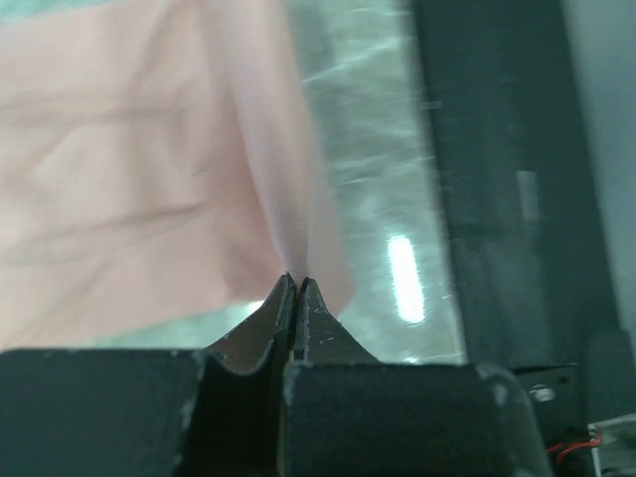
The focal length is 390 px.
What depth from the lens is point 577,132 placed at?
28.9 centimetres

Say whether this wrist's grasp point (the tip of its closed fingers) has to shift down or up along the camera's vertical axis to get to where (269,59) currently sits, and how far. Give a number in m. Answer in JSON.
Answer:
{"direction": "up", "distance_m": 0.143}

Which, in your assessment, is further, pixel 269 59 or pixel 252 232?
pixel 252 232

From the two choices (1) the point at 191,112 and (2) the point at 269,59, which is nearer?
(2) the point at 269,59

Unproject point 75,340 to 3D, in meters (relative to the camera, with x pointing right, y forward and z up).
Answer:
(-0.186, 0.296, -0.076)

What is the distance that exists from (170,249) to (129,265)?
0.110 ft

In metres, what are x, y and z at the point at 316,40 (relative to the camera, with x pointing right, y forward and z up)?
(0.000, 0.290, 0.150)

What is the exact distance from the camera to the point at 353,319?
11.78 inches

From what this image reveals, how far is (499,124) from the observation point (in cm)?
29.0

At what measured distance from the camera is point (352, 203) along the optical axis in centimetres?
29.5

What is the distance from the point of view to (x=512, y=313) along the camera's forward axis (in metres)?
0.30

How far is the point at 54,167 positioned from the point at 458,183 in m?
0.31

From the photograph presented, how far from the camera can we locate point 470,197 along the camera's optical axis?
0.964ft

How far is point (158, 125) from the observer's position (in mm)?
293

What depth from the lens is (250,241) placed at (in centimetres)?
29.4

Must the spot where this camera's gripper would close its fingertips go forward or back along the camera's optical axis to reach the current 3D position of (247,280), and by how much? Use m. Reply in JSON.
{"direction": "forward", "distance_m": 0.148}

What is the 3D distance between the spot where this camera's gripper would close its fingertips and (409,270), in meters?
0.17

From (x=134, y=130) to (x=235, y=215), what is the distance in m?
0.10

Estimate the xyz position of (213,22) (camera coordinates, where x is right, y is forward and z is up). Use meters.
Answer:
(-0.077, 0.287, 0.163)

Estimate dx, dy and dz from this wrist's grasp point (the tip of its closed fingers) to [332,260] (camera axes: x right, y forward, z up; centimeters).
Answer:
(1.8, 14.1, 0.3)

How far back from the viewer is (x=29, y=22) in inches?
11.34

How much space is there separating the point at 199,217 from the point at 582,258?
29.4 centimetres

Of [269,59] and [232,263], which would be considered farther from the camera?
[232,263]

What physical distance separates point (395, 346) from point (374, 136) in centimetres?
16.1

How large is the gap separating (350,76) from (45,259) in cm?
27.1
